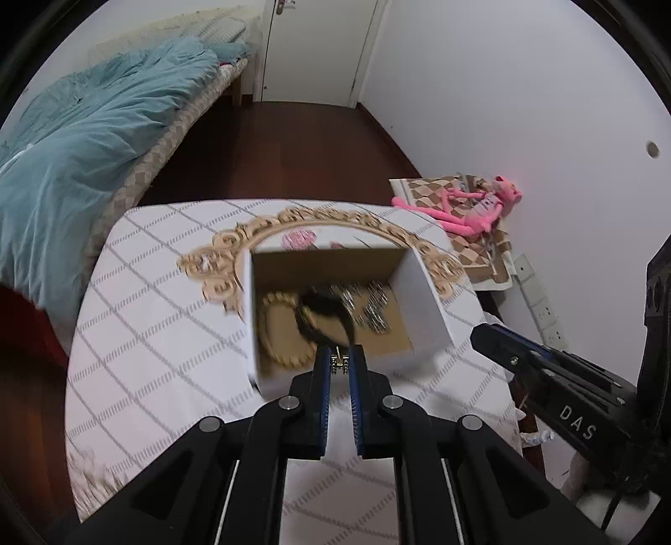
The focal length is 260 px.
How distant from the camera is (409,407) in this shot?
0.070 meters

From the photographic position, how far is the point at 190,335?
237 millimetres

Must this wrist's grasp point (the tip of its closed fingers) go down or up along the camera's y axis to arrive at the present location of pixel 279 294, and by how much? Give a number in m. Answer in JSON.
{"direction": "up", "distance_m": 0.024}

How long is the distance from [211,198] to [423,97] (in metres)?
1.232

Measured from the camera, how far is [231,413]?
0.206m

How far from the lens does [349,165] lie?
1341 millimetres

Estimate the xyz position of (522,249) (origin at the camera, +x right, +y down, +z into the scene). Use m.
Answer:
(0.634, -0.123, 0.711)

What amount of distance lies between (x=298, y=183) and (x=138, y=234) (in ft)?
3.143

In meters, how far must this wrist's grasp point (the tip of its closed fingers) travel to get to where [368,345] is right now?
0.152

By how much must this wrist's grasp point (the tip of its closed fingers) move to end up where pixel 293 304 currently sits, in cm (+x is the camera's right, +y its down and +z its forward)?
(-4.8, -1.4, 14.8)

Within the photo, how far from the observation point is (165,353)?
0.718 feet

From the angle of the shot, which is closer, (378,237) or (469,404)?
(469,404)

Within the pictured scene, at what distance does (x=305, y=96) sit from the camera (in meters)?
1.807

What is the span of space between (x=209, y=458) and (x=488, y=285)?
85.9cm

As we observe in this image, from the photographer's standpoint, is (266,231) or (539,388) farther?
(266,231)

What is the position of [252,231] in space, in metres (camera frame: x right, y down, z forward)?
(-0.116, -0.073, 0.333)

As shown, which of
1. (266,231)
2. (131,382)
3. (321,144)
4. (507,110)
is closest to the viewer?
(131,382)

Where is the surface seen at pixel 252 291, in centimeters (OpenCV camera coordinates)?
(-7.5, 0.6, 22.0)

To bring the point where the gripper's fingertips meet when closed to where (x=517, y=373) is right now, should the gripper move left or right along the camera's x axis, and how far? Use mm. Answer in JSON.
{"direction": "right", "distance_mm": 97}

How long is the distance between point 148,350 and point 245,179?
107.9cm

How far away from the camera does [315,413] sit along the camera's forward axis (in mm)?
70

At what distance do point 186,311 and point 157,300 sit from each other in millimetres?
45

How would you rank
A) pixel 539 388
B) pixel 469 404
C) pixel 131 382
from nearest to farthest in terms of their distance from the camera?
pixel 539 388 < pixel 131 382 < pixel 469 404

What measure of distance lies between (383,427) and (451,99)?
135.4 centimetres

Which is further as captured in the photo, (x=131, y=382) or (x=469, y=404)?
(x=469, y=404)

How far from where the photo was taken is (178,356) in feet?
0.726

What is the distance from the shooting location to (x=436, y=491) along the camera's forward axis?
1.53 inches
